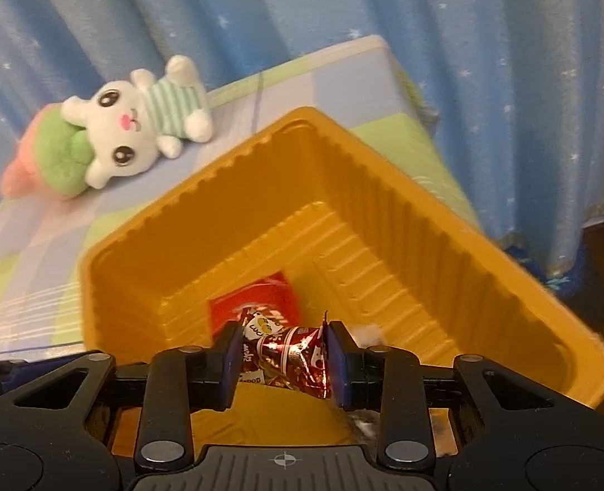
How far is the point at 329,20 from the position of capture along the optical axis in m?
0.55

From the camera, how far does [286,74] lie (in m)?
0.53

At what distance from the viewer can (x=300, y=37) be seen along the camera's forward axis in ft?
1.91

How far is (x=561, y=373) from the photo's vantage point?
5.18 inches

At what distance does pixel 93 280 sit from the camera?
274mm

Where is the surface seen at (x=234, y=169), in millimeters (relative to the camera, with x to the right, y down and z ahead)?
(-49, -56, 300)

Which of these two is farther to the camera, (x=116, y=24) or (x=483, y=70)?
(x=483, y=70)

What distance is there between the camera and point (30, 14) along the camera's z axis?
0.56 m

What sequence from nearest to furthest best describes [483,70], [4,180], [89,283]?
[89,283] → [4,180] → [483,70]

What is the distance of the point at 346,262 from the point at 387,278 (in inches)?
1.34

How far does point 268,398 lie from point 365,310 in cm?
7.9

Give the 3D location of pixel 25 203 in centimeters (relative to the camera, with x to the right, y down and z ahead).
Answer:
(-49.2, -7.1, 62.8)

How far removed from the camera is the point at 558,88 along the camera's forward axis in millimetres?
576

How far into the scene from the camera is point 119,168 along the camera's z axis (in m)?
0.47

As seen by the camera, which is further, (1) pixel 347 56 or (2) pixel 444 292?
(1) pixel 347 56

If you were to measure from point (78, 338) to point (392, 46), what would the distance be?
624 millimetres

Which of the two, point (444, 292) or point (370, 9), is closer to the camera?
point (444, 292)

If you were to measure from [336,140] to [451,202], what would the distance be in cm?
10.1

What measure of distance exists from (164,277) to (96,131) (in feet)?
0.85

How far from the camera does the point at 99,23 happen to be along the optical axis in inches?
20.31

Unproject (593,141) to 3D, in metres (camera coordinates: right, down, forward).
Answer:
(0.672, -0.229, 0.769)

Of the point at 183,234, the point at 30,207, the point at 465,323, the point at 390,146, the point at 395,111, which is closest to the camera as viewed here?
the point at 465,323

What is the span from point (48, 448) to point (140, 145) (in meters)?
0.47
